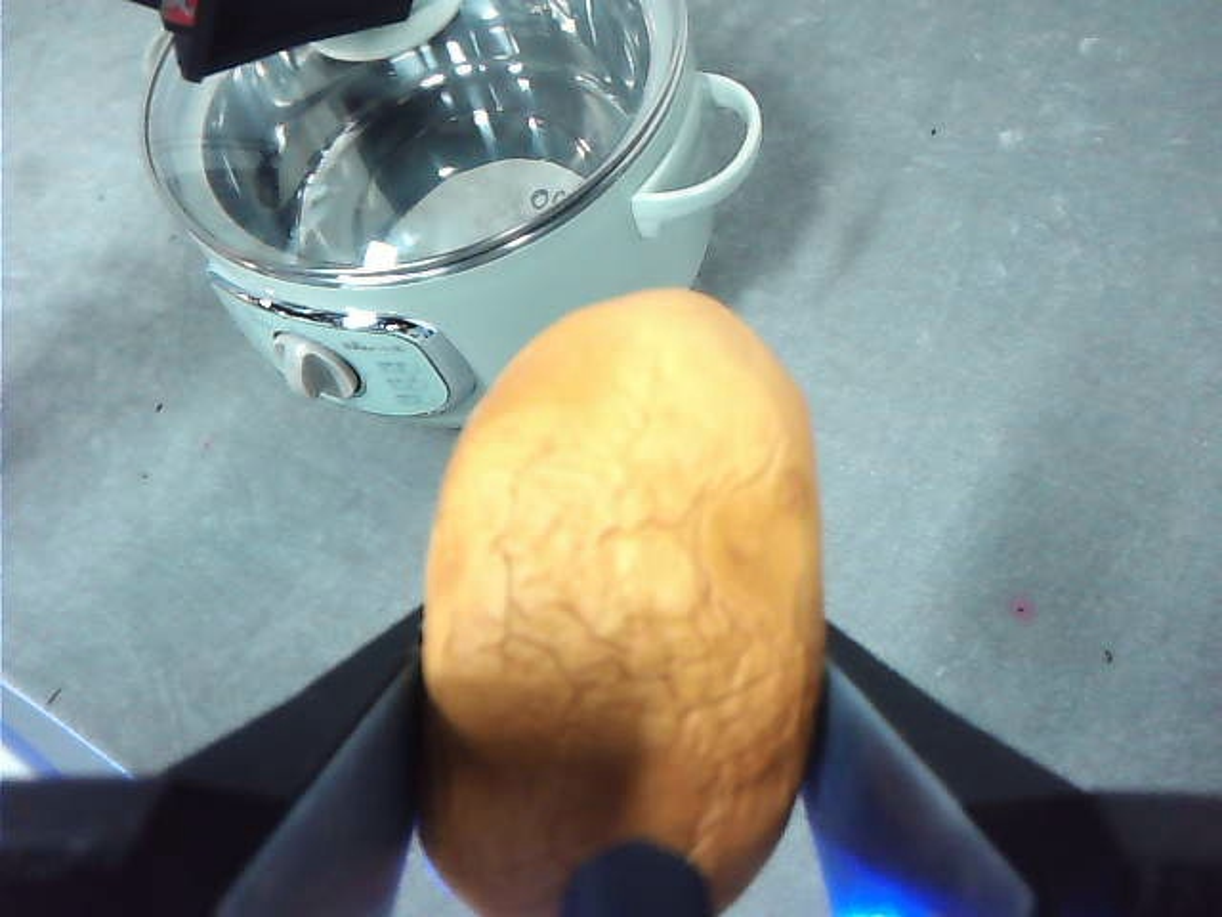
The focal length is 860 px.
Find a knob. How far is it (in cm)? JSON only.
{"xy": [316, 371], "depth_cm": 36.5}
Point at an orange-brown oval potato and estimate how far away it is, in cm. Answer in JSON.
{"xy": [625, 583], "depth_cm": 8.8}
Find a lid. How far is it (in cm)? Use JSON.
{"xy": [316, 163], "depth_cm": 43.2}
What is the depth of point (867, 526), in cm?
39.5
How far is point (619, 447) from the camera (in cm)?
9.3
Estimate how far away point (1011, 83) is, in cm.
49.3
